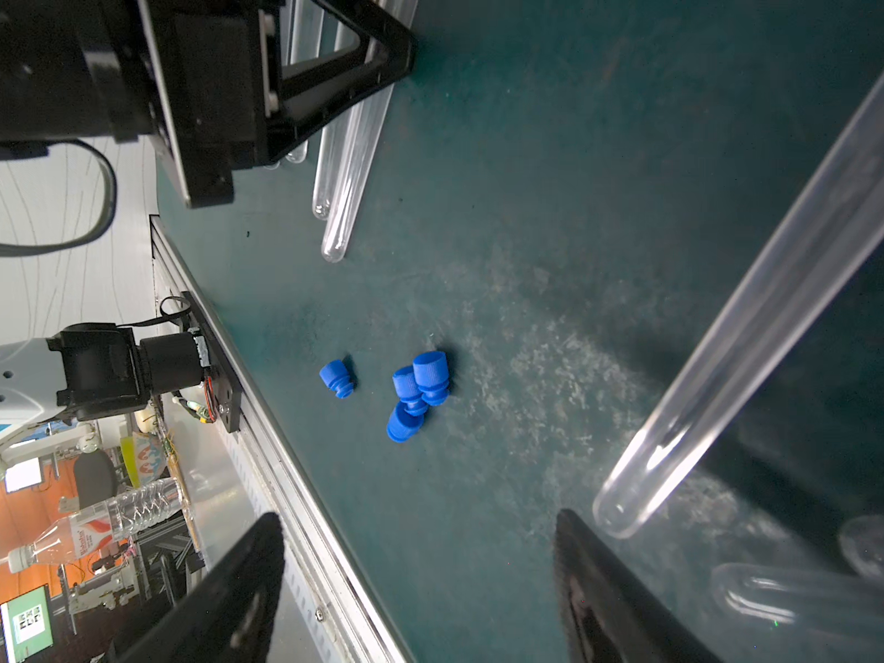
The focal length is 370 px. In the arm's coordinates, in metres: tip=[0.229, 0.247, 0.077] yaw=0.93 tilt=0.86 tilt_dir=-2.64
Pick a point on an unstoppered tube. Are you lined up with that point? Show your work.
Unstoppered tube: pixel (763, 316)
Spot straight below the gripper: (545, 447)
Gap right in the picture ≈ 0.055 m
Gap up in the picture ≈ 0.053 m
Picture right, in the arm's axes = (cos(yaw), sin(yaw)) = (cos(0.93), sin(0.93)) = (0.598, 0.802)
Picture up, in the arm's axes = (-sin(yaw), cos(yaw)) = (-0.802, 0.598)
Move = gap right × picture right + gap up × picture up = 0.055 × (0.598, 0.802) + 0.053 × (-0.802, 0.598) = (-0.010, 0.076) m
Target = tip + move = (0.229, 0.247) + (-0.010, 0.076) = (0.219, 0.323) m
Distance to move = √((-0.010)² + 0.076²) = 0.077 m
Lined up (within 0.02 m)? 0.077 ≥ 0.02, so no
